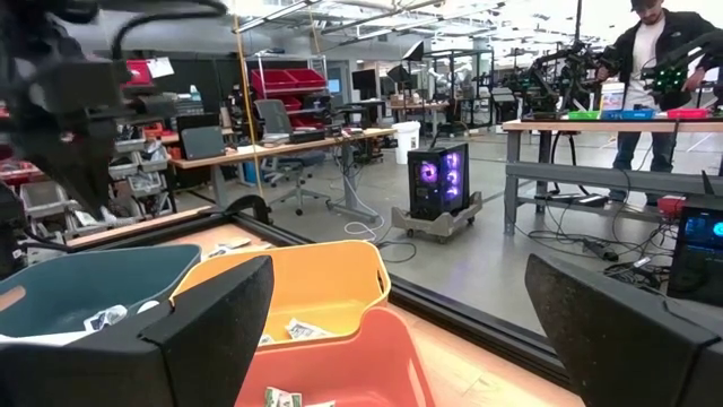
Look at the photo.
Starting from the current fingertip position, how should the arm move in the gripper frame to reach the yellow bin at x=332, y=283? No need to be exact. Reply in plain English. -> 0.05 m to the left, 0.19 m down and 0.29 m forward, gripper frame.
